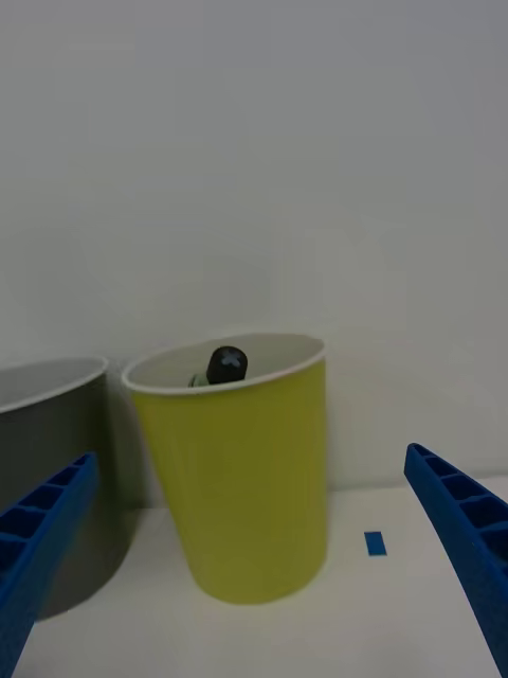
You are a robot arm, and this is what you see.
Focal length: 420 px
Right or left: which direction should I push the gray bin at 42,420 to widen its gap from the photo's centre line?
left
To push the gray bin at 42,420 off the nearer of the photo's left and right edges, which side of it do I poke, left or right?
right
